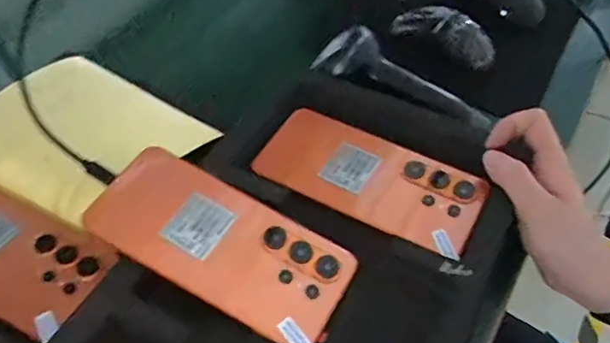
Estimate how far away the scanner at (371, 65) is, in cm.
44.9
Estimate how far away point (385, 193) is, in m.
0.40
